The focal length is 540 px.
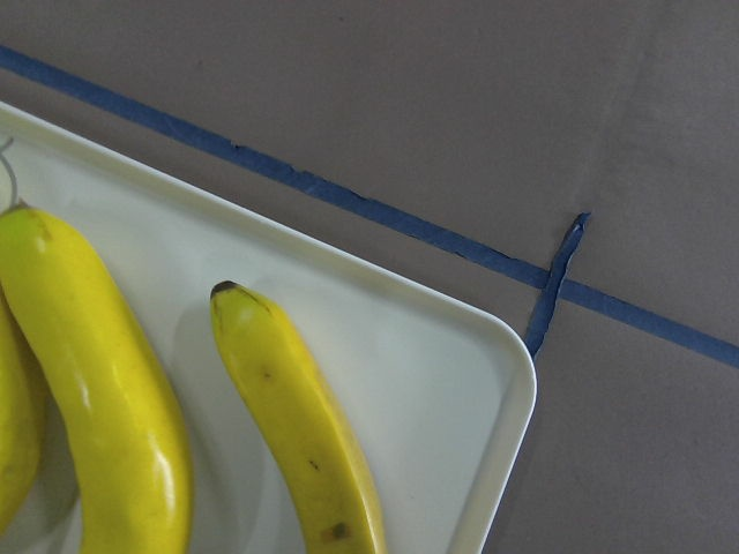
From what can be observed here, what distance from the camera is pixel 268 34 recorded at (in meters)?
0.26

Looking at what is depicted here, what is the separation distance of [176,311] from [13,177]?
0.10 meters

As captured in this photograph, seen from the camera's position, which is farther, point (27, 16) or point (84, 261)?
point (27, 16)

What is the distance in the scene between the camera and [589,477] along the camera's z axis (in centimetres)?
25.3

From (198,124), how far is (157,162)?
0.03 m

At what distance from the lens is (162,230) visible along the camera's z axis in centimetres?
24.7

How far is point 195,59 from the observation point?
25.7 cm

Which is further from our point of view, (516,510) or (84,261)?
(516,510)

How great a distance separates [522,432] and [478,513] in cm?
4.1

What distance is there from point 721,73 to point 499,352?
18.8cm

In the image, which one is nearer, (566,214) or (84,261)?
(84,261)

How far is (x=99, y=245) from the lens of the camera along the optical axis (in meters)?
0.25

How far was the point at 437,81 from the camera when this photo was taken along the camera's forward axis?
0.27 metres

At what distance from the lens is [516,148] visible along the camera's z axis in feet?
0.87

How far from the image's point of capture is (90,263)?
0.22 metres

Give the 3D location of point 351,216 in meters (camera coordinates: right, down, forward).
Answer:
(-0.009, -0.030, 0.256)

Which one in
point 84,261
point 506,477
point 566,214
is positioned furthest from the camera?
point 566,214

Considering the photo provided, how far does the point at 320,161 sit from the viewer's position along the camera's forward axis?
25.7 cm

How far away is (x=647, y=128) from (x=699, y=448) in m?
0.16

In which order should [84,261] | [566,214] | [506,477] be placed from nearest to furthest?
[84,261], [506,477], [566,214]

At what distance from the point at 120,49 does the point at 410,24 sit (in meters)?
0.14

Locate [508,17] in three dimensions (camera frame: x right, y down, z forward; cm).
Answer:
(7.0, -13.2, 27.0)

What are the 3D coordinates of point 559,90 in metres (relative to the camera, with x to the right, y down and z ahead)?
(0.095, -0.095, 0.269)
